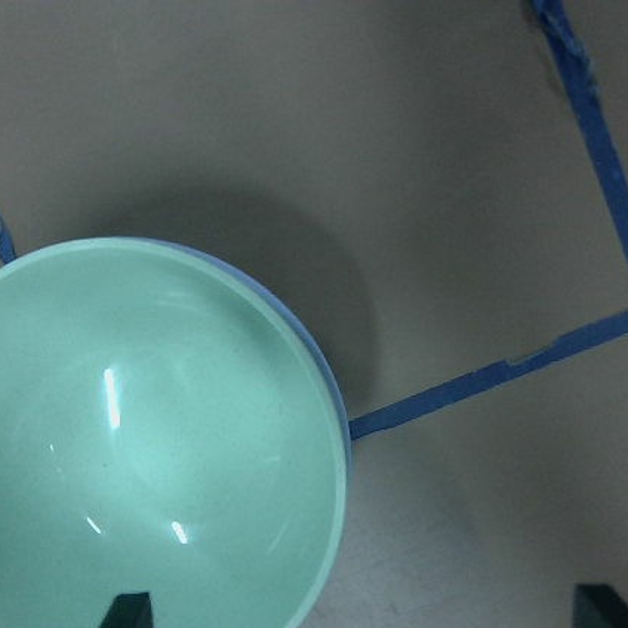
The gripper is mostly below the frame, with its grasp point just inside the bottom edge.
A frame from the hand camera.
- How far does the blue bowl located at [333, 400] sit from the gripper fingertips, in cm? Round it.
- 8cm
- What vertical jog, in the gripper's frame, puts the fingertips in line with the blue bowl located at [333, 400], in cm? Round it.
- 4cm up
